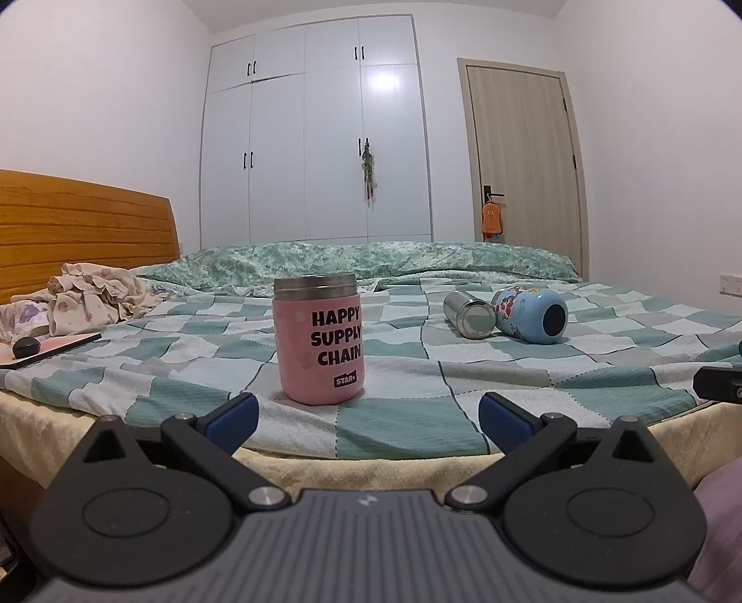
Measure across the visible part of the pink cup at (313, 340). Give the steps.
Actual span ≈ 7.4 cm
Edge pixels: (276, 343), (361, 337)
Span in the image = √((361 − 276)² + (343 − 337)²) = 85 px
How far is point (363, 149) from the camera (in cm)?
217.0
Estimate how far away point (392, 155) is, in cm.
216.7
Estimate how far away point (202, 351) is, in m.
0.46
